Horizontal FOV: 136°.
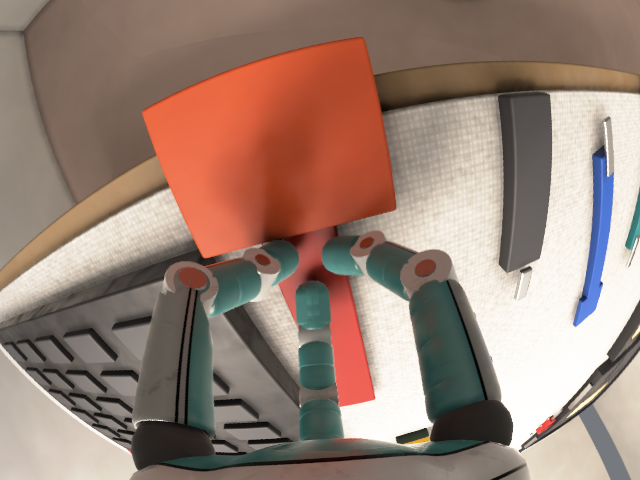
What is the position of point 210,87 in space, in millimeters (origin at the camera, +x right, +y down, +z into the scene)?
(-44, -61, 90)

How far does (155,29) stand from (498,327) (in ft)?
3.615

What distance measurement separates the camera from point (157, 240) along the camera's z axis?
143 mm

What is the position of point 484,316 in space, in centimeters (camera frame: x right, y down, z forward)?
(14.3, 6.7, 19.8)

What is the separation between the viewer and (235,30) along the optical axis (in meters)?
0.613

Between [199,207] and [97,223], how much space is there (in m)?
0.098

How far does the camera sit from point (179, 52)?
0.623 meters

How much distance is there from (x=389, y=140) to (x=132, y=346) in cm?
20.8

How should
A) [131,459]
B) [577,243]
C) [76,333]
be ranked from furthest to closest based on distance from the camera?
[131,459] → [577,243] → [76,333]

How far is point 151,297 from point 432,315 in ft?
0.483

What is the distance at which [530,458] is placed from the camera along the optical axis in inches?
59.66

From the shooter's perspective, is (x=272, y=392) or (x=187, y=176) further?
(x=272, y=392)

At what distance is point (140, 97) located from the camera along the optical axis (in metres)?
0.675

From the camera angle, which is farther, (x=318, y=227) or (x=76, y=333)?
(x=76, y=333)

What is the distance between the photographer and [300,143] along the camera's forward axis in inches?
4.13

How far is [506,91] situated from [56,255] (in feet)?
1.120

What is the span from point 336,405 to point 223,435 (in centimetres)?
23.9

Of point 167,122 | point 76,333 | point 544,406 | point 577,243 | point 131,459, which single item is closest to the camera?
point 167,122

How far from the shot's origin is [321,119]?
0.329 feet

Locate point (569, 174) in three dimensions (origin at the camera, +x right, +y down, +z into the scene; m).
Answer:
(0.188, -0.049, 0.136)

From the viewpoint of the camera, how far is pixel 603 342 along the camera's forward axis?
321 mm

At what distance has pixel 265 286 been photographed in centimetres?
10.4

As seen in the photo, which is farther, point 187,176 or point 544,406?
point 544,406
